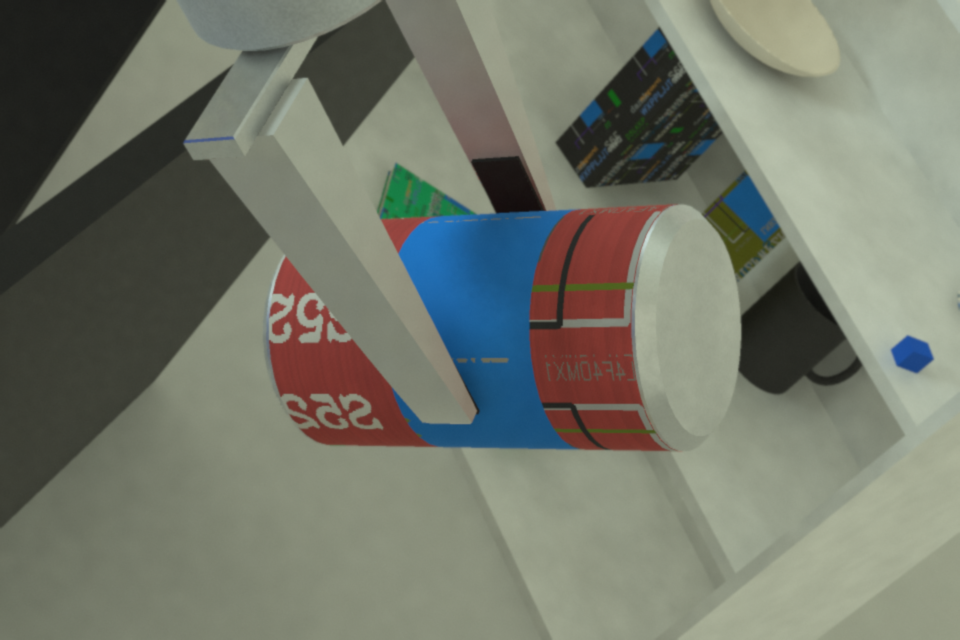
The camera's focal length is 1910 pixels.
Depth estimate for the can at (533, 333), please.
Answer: Approximately 0.497 m.
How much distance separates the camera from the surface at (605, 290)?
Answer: 0.489 m, roughly.
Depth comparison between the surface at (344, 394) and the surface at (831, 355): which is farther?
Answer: The farther one is the surface at (831, 355).
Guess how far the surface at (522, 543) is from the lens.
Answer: It's about 2.003 m away.
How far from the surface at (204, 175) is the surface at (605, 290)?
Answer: Somewhere around 0.584 m.
